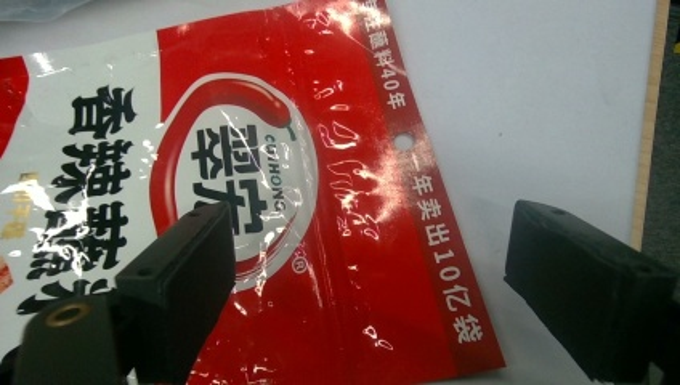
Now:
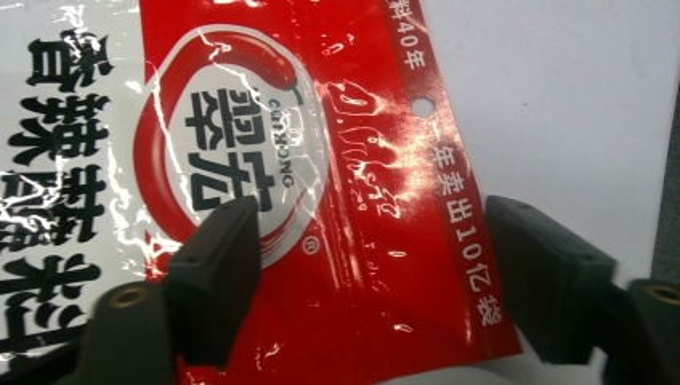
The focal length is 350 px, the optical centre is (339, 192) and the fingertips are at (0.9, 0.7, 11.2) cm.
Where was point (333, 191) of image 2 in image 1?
[321, 217]
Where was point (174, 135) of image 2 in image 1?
[181, 169]
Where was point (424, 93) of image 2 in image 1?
[404, 130]
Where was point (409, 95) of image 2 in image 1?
[391, 131]
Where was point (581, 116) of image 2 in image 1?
[553, 143]
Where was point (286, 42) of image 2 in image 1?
[282, 87]
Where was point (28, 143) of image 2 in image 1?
[67, 184]
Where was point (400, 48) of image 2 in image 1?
[383, 91]
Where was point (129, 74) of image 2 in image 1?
[148, 120]
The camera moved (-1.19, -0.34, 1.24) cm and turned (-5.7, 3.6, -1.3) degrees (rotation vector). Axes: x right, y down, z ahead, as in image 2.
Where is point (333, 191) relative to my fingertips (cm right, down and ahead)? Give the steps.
Same point in image 1: (321, 217)
Lens distortion: small
Without the rotation = (321, 217) rotated by (5.7, -3.6, 1.3) degrees = (299, 182)
Parallax in x = 299 - 333 = -34 px
Pixels from centre = 299 - 339 = -40 px
Depth = (focal length · move right - pixels from centre · move ahead) / parallax = (350 · (-1.19) - (-40) · 1.24) / (-34) = (-416.5 - (-49.6)) / (-34) = -366.9 / (-34) = 10.8 cm
Right of the camera = (x - centre x) · depth / focal length = (333 - 339) · 10.8 / 350 = -0.2 cm
Down from the camera = (y - centre y) · depth / focal length = (191 - 192) · 10.8 / 350 = 0.0 cm
From the fingertips = (right, down, depth) - fingertips = (-0.2, 0.0, 10.8) - (0.9, 0.7, 11.2) = (-1.1, -0.7, -0.4) cm
Is that point where the fingertips would close? yes
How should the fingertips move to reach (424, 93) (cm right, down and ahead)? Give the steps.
Same point in image 1: (404, 130)
Lens distortion: small
Without the rotation = (404, 130) rotated by (5.7, -3.6, 1.3) degrees = (384, 95)
Parallax in x = 384 - 424 = -40 px
Pixels from centre = 384 - 339 = 45 px
Depth = (focal length · move right - pixels from centre · move ahead) / parallax = (350 · (-1.19) - 45 · 1.24) / (-40) = (-416.5 - 55.8) / (-40) = -472.3 / (-40) = 11.8 cm
Right of the camera = (x - centre x) · depth / focal length = (424 - 339) · 11.8 / 350 = 2.9 cm
Down from the camera = (y - centre y) · depth / focal length = (93 - 192) · 11.8 / 350 = -3.3 cm
From the fingertips = (right, down, depth) - fingertips = (2.9, -3.3, 11.8) - (0.9, 0.7, 11.2) = (2.0, -4.0, 0.6) cm
Is that point where the fingertips would close? no
